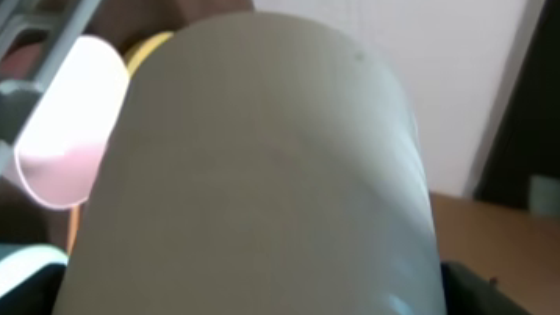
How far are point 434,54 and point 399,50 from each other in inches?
1.84

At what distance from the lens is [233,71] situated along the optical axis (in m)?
0.09

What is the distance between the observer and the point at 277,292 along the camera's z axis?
67 millimetres

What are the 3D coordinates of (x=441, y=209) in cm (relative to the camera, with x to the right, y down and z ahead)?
(31.8, 10.0, 104.4)

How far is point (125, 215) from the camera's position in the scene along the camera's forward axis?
7.6cm

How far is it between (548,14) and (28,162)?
0.58m

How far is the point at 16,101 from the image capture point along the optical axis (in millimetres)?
228

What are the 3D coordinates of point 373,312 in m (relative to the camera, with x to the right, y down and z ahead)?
(0.012, 0.020, 0.070)

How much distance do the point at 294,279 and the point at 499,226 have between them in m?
1.04

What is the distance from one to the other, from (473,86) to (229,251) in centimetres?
75.9

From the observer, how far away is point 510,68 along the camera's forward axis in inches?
27.75

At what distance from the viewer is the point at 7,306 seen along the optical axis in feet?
0.24

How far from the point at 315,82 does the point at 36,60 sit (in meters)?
0.19

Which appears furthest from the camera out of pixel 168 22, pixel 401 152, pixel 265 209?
pixel 168 22

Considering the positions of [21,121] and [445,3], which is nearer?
[21,121]

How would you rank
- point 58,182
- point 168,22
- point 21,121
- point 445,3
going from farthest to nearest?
point 445,3, point 168,22, point 58,182, point 21,121

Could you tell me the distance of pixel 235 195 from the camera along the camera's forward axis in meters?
0.07

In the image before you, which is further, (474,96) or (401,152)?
(474,96)

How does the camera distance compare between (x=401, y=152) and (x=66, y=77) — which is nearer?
(x=401, y=152)

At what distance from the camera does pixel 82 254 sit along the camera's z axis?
7.8cm

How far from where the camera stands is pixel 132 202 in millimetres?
77

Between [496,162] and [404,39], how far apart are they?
0.36 metres

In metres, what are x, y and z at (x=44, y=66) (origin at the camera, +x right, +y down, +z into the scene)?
(-0.112, -0.043, 0.231)
